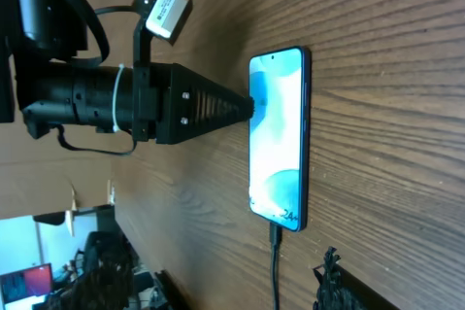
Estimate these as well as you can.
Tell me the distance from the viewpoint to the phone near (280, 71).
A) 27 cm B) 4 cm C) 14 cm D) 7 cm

A

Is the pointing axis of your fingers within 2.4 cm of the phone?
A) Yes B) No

B

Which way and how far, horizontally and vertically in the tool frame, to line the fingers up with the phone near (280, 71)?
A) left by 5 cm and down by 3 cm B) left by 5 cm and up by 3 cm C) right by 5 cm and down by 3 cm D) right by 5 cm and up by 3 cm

D

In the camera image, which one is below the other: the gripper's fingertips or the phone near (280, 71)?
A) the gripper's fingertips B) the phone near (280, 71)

A

